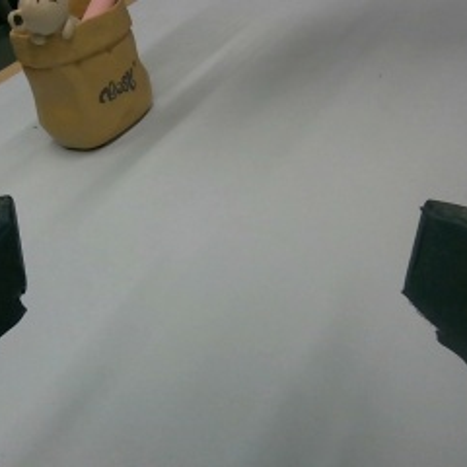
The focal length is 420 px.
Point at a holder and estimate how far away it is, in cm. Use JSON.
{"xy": [84, 82], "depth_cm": 26.2}
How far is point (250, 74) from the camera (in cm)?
32.3
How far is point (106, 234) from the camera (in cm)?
22.7
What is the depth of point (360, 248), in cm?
18.3
